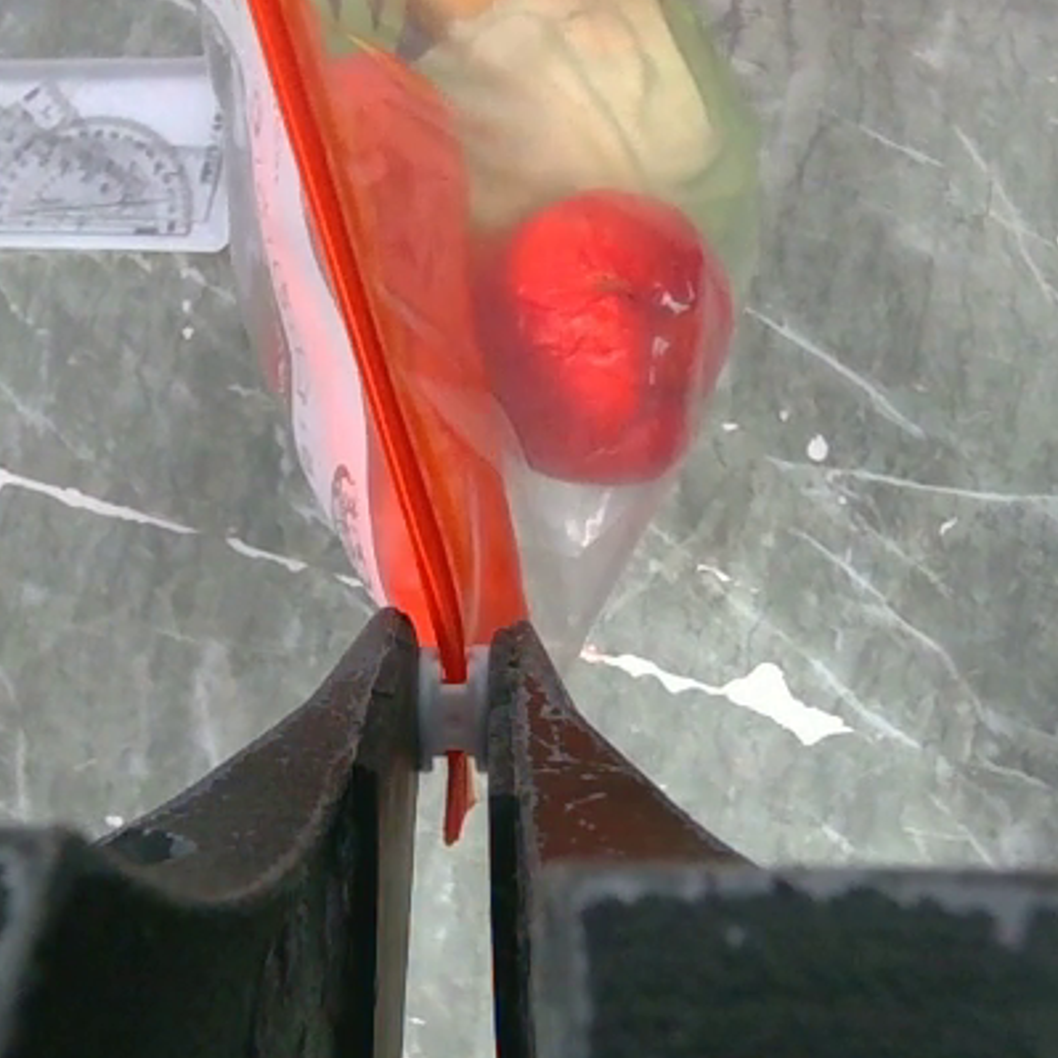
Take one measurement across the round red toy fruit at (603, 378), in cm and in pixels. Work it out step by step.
Physical size: about 6.0 cm
Endpoints: (603, 192), (603, 483)
Size in pixels = 483 - 192 = 291 px
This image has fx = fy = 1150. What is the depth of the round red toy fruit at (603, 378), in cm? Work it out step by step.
Distance = focal length * physical size / size in pixels = 1150 * 6.0 / 291 = 23.7 cm
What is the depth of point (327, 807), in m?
0.085
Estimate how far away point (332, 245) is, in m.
0.155
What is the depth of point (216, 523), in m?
0.401
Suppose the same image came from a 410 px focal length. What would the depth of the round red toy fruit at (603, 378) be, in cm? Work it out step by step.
Distance = focal length * physical size / size in pixels = 410 * 6.0 / 291 = 8.5 cm
